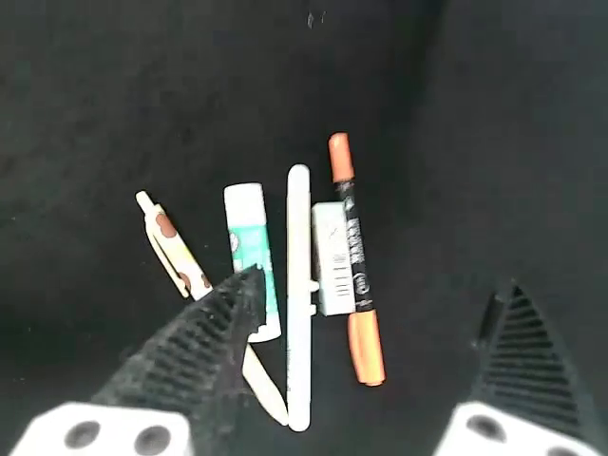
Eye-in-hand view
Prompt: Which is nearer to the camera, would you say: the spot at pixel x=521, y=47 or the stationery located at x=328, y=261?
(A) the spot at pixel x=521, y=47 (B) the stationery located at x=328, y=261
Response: (B) the stationery located at x=328, y=261

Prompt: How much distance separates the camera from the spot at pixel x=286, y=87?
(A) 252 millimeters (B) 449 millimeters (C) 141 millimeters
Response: (A) 252 millimeters

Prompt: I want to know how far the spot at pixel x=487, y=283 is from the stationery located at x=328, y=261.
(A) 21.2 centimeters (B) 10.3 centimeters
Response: (B) 10.3 centimeters

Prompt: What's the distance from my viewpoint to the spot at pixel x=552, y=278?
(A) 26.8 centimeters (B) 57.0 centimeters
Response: (A) 26.8 centimeters

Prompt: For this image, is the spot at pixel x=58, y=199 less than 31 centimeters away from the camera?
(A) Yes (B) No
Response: (A) Yes

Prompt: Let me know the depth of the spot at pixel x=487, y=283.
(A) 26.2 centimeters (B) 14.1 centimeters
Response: (A) 26.2 centimeters

